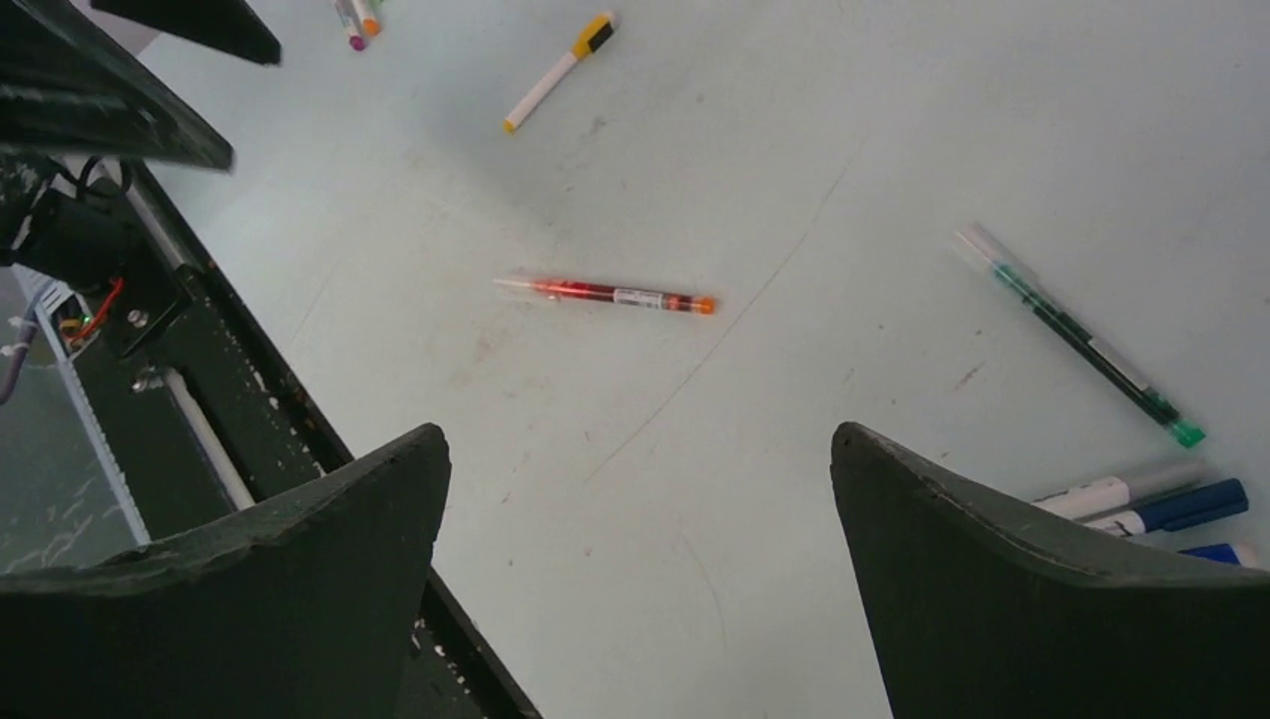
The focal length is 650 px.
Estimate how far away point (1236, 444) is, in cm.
27.5
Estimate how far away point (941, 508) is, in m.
0.09
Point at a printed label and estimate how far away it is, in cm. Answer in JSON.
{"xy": [637, 298], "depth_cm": 37.7}
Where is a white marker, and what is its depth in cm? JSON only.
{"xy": [1109, 493], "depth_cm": 27.6}
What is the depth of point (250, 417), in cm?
44.1
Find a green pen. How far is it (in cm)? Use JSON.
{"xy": [1007, 268], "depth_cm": 32.6}
